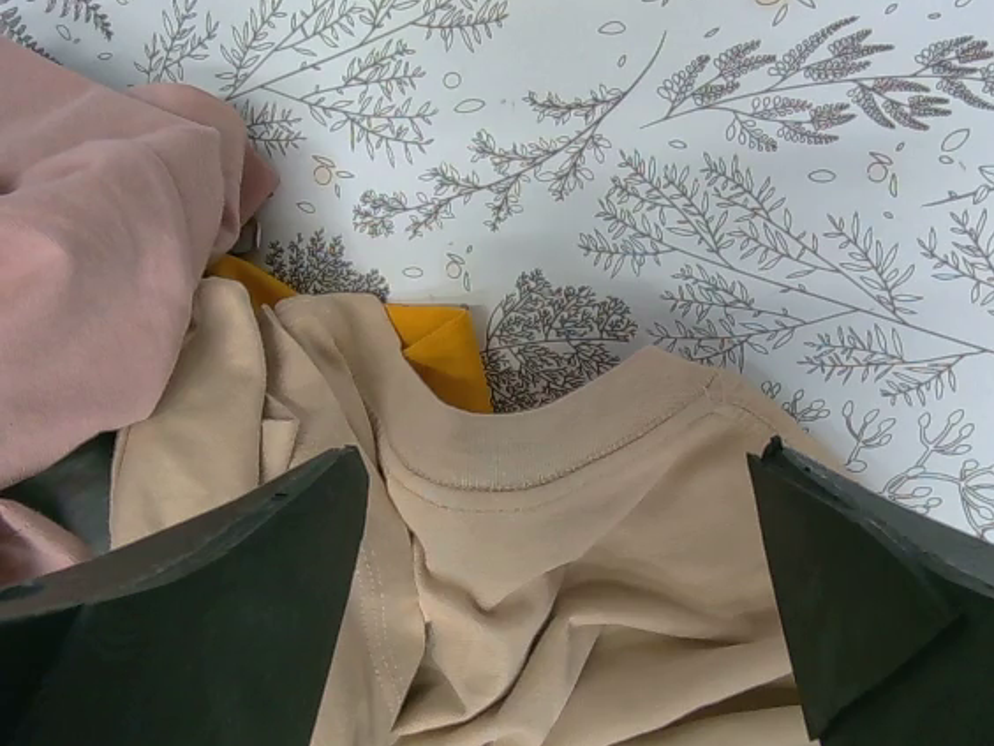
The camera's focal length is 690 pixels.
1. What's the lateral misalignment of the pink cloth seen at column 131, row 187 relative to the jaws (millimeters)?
left by 115 mm
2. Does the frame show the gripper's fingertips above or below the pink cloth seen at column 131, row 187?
below
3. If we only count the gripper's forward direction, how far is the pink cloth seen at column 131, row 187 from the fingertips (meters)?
0.074 m
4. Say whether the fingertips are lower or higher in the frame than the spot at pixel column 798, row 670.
higher
